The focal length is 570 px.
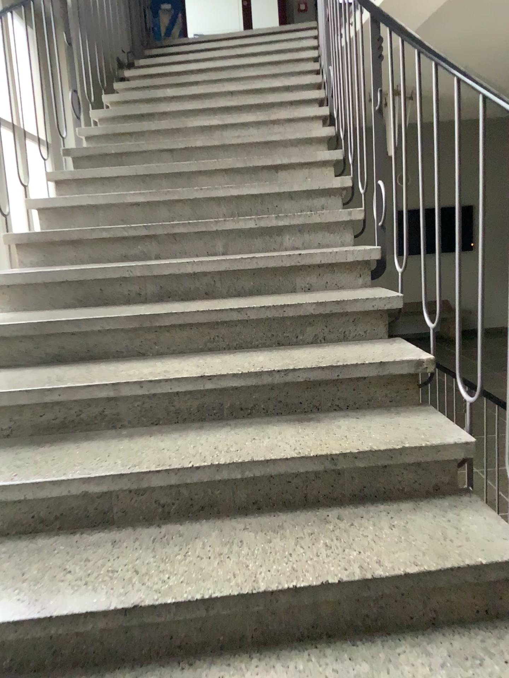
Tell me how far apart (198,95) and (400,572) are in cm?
377

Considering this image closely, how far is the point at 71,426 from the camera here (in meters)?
1.73

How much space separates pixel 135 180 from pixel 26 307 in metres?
1.10

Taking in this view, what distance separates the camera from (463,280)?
1.58 m

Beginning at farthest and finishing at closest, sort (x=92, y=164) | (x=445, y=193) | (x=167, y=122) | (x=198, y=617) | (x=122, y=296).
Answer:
(x=167, y=122) > (x=92, y=164) > (x=122, y=296) > (x=445, y=193) > (x=198, y=617)

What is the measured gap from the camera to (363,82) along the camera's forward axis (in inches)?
95.2

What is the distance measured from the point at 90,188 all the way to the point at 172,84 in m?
1.85

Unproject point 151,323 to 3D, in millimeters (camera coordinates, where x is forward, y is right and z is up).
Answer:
(2012, -364, 30)

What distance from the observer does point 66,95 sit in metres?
4.34

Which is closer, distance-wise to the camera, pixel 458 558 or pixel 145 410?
pixel 458 558

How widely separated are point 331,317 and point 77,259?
1.18m

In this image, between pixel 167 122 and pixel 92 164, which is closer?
pixel 92 164

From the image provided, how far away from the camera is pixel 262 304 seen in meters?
1.99

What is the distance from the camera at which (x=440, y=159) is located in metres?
1.65

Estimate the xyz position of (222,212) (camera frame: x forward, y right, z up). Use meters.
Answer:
(2.72, -0.15, 0.58)

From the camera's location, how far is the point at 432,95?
164 centimetres

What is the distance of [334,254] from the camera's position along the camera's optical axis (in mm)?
2289

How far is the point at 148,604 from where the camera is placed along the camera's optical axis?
1144 mm

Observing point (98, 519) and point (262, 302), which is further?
point (262, 302)

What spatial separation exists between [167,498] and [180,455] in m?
0.11

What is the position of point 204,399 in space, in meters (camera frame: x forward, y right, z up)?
(1.76, -0.15, -0.21)

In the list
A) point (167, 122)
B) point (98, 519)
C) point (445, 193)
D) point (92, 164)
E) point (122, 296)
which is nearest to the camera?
point (98, 519)

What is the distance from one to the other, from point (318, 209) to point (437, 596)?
6.09 feet
